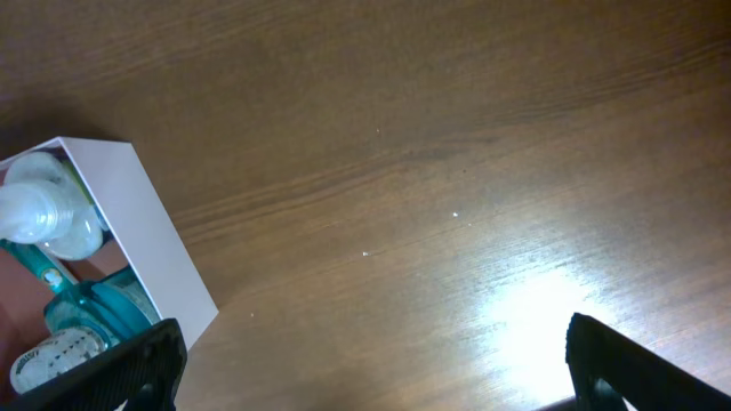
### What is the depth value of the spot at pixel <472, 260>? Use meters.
About 0.39 m.

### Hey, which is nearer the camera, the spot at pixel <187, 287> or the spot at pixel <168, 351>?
The spot at pixel <168, 351>.

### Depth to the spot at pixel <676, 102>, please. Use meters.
About 0.38 m.

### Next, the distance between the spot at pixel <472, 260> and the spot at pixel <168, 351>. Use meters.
About 0.34 m.

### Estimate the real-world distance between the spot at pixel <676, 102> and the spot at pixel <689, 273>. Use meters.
About 0.19 m.

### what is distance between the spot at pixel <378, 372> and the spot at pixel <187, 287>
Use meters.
About 0.22 m.

